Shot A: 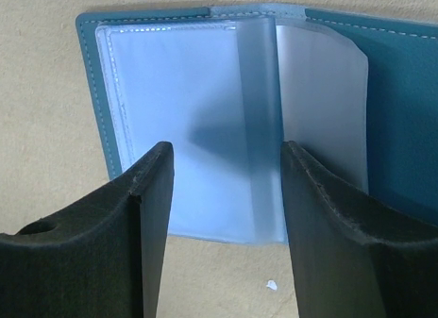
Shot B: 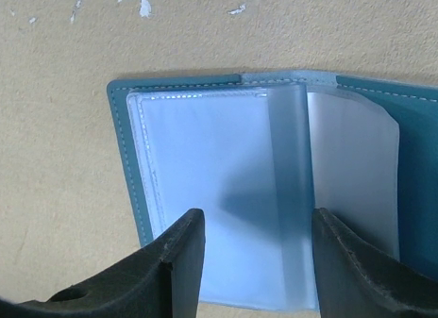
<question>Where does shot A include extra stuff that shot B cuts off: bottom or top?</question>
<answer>Bottom</answer>
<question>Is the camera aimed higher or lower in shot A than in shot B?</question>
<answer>Lower</answer>
